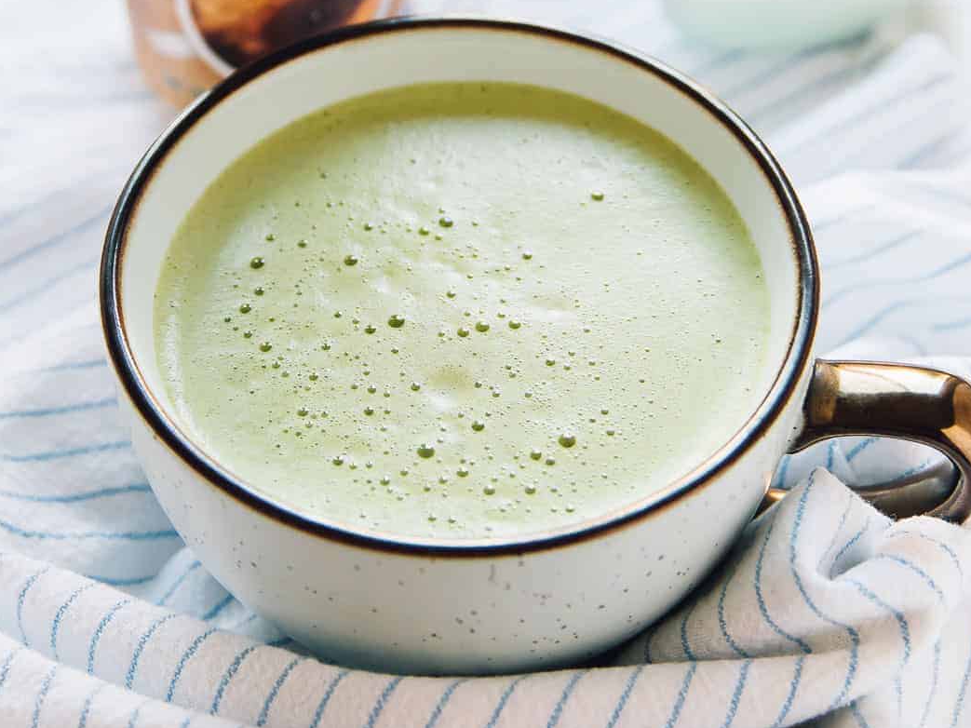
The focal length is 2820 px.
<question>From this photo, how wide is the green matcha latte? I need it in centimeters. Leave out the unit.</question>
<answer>10.6</answer>
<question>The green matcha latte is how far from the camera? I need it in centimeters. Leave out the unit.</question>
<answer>49.2</answer>
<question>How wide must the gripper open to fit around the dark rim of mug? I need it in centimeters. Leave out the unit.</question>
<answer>11.9</answer>
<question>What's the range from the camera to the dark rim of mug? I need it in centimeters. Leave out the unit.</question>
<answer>44.2</answer>
